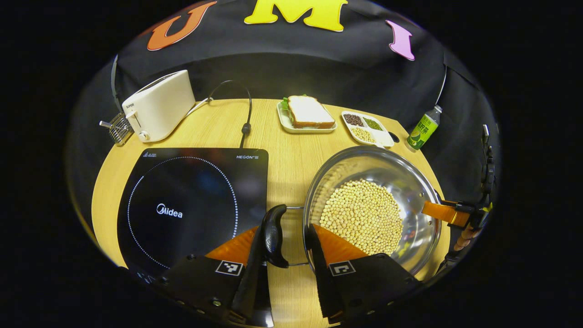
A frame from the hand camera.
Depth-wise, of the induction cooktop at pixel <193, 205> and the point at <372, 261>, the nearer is the point at <372, 261>.
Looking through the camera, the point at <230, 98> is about 44.0 cm away.
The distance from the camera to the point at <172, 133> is 26.7 cm.
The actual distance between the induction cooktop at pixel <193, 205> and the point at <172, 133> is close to 26.2 cm.
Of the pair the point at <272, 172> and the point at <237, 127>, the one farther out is the point at <237, 127>.
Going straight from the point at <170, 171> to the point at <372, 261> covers 26.1 cm.
